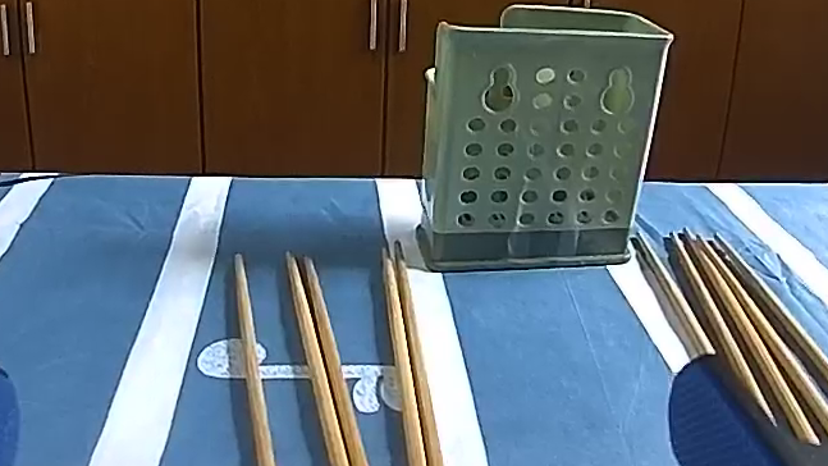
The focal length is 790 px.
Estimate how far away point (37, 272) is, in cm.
43.6
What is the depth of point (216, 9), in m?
1.55
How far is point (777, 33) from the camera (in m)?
1.61
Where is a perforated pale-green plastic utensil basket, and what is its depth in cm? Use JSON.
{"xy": [539, 120], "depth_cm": 43.0}
